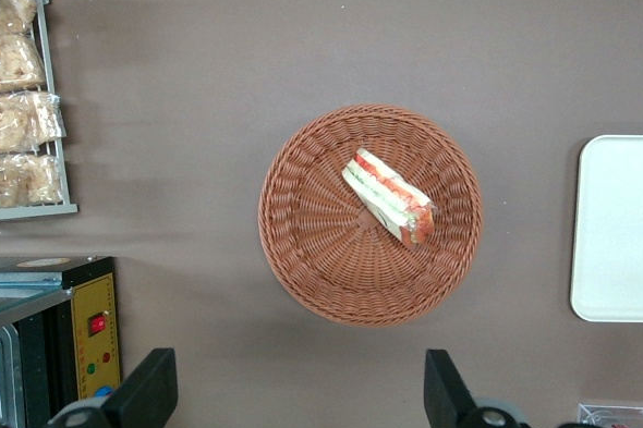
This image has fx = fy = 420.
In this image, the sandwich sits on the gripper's right.
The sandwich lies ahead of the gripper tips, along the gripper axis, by 0.343 metres.
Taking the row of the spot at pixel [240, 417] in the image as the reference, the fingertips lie above it.
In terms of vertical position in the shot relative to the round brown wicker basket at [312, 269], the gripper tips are further down.
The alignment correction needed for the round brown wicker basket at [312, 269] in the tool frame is 0.018 metres to the left and 0.089 metres down.
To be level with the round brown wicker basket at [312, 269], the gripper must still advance 0.426 metres.
